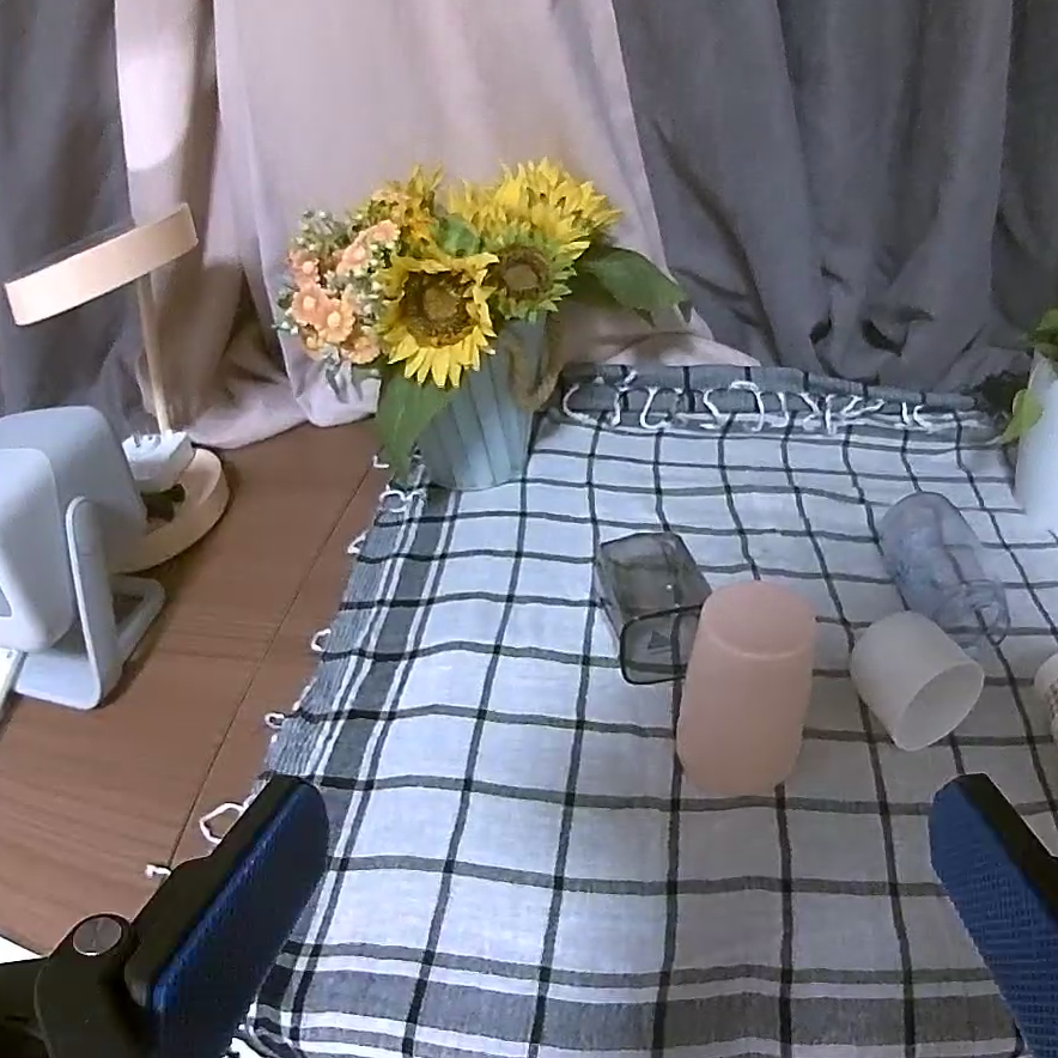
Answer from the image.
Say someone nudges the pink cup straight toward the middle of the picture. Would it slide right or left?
left
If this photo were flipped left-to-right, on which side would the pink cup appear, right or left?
left
